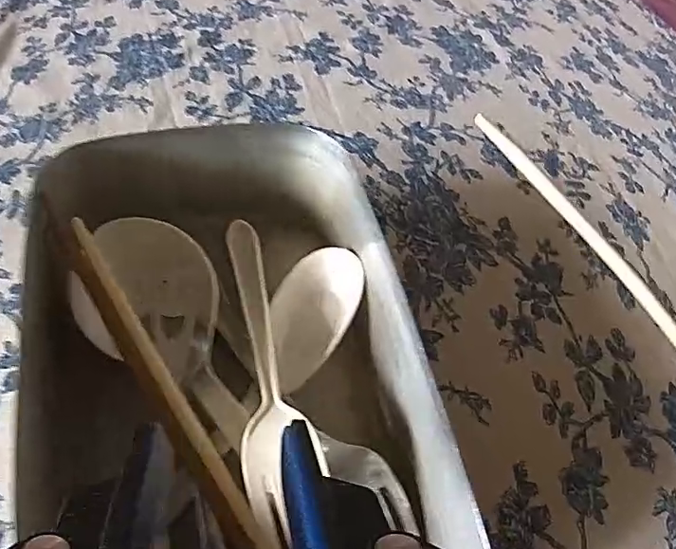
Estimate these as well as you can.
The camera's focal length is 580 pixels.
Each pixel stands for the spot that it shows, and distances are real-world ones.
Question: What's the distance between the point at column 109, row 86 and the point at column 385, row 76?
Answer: Around 17.4 cm.

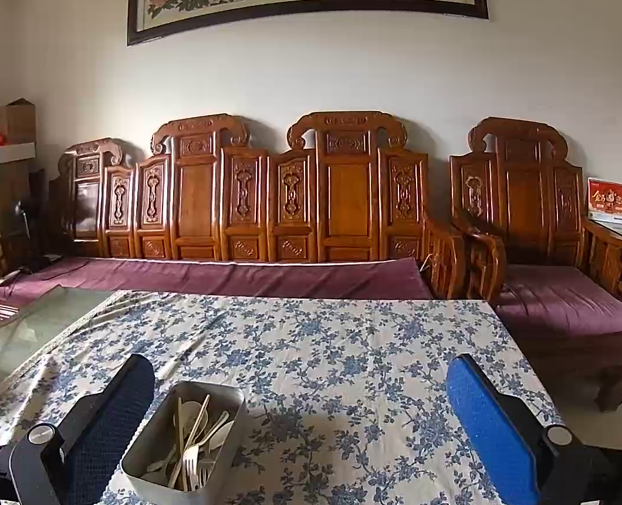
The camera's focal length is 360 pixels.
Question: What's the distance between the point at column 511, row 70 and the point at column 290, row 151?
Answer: Around 112.3 cm.

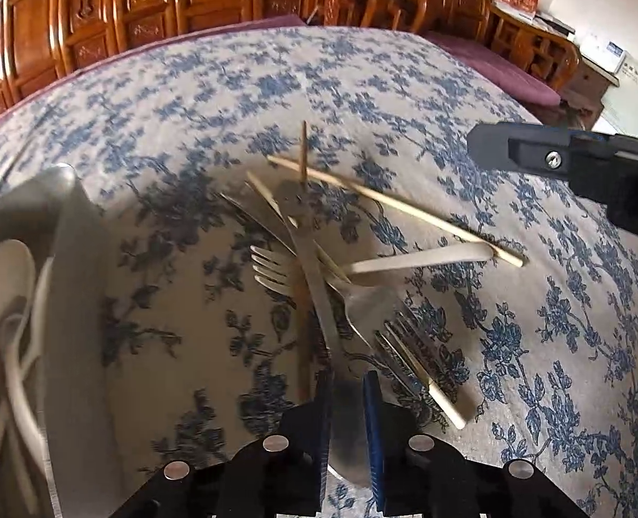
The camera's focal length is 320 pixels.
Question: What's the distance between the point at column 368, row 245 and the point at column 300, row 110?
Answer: Around 16.8 cm.

